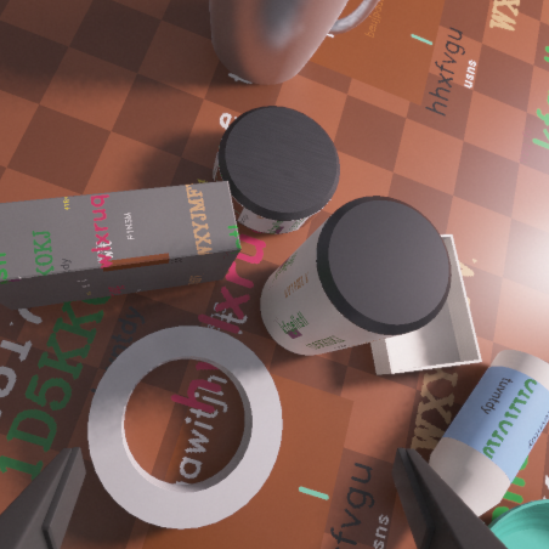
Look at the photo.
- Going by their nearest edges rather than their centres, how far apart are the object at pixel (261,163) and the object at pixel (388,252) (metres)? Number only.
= 0.021
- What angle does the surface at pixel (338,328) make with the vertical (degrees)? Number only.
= 0
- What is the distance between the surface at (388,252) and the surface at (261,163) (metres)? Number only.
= 0.127
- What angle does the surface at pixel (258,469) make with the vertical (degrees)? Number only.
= 90
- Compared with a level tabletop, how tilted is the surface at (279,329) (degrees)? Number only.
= 90
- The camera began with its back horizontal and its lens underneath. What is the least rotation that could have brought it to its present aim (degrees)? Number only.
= 20
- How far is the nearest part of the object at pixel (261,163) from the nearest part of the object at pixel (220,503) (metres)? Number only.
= 0.079
